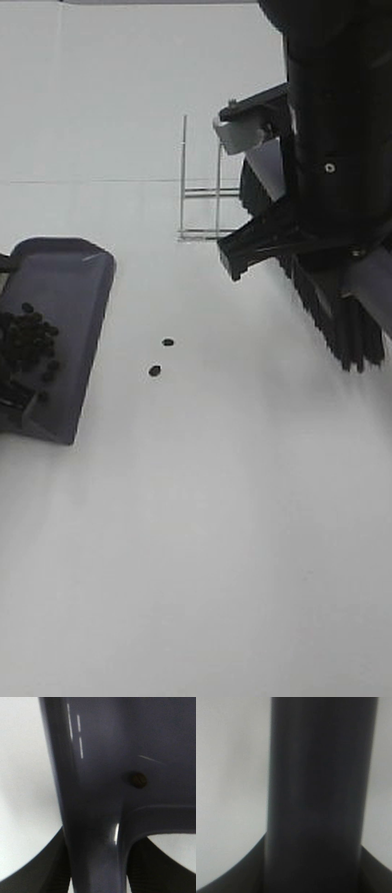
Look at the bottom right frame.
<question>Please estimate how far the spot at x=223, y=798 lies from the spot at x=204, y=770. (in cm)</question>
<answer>About 2.3 centimeters apart.</answer>
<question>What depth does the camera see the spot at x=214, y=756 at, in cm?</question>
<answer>The spot at x=214, y=756 sits about 19.4 centimeters away.</answer>
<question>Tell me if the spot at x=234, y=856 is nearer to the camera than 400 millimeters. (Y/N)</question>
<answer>Y</answer>
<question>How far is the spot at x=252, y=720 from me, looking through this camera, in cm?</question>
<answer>Approximately 19.1 centimeters.</answer>
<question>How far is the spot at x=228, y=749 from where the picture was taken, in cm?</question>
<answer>Estimated at 19.4 centimeters.</answer>
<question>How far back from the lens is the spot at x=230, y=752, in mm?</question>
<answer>About 195 millimeters.</answer>
